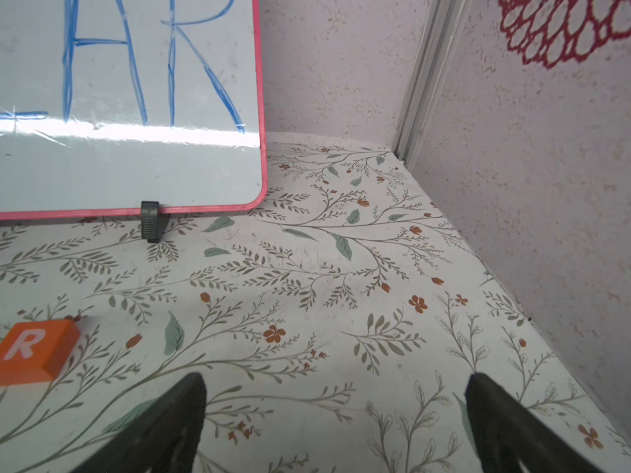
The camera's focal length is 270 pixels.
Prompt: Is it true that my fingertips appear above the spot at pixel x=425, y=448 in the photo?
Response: yes

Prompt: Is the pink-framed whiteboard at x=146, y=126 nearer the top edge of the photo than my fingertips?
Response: yes

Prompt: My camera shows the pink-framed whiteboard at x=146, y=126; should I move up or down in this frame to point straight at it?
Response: up

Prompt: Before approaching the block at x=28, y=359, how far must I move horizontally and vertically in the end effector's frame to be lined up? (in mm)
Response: left 175, down 38

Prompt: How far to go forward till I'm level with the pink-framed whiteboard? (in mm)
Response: 191

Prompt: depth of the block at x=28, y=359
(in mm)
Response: 152

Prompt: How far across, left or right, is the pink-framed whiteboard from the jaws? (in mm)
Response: left 171

